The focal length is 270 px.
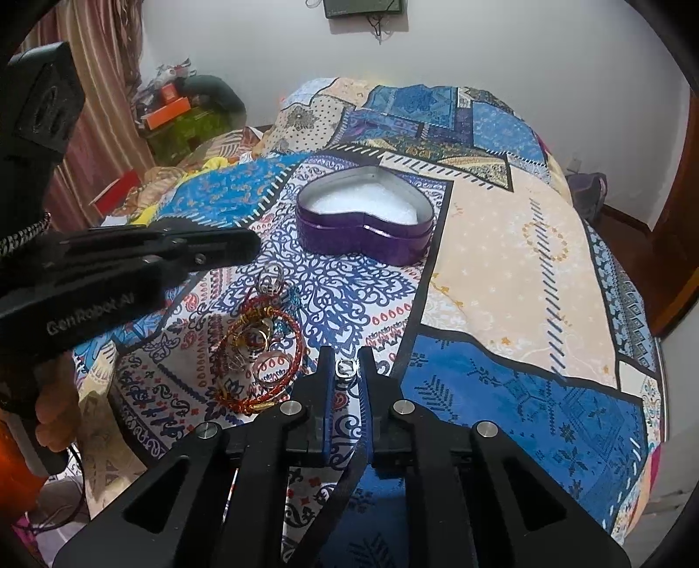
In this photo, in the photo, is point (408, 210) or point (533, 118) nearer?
point (408, 210)

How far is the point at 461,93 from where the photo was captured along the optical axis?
56.5 centimetres

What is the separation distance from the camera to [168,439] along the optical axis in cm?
10.1

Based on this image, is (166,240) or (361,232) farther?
(361,232)

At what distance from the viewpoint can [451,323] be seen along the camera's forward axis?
14.2cm

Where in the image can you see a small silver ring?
(346, 368)

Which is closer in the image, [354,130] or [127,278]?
[127,278]

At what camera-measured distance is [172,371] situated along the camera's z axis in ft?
0.45

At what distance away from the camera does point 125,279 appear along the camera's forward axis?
63 mm

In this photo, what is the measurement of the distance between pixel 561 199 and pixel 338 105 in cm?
57.2

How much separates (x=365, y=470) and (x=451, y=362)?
0.217ft

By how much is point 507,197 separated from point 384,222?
18.4 centimetres

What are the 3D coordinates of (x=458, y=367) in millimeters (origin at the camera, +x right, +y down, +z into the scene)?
(57, 38, 119)

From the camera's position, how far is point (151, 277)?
2.79 inches

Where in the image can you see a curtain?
[109, 88]

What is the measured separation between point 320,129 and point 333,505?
684 mm

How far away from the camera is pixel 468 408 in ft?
0.33

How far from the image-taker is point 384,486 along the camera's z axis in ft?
0.26

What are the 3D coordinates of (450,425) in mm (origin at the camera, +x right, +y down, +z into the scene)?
(33, 41, 69)
